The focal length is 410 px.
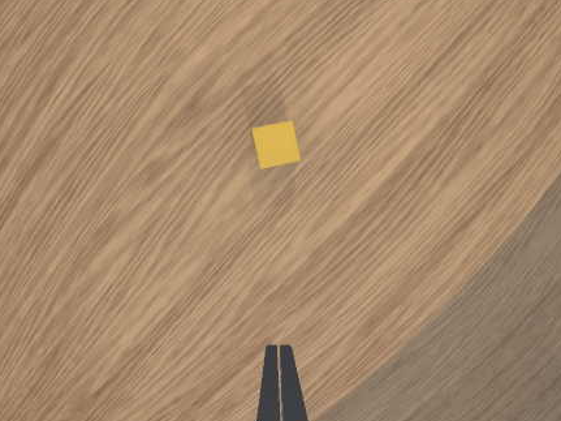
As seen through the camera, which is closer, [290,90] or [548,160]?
[290,90]

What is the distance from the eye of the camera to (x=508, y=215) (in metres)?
0.25

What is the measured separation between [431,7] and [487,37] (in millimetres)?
42

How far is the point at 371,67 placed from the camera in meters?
0.22

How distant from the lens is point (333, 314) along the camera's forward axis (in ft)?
0.83

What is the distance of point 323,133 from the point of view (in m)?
0.23

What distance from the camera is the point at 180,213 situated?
0.23 m

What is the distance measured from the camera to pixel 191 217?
0.23 m

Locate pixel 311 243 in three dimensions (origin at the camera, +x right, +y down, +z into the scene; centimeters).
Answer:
(1.9, 1.9, 24.1)

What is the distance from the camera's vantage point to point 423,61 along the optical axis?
22.2 centimetres

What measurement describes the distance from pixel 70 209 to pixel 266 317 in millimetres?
139

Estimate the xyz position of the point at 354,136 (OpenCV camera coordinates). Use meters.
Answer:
(0.043, -0.043, 0.229)

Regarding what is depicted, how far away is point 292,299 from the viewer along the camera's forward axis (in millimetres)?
248

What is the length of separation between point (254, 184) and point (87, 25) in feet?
0.45

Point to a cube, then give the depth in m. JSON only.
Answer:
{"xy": [276, 144], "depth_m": 0.206}

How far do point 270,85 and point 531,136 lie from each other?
0.582 ft
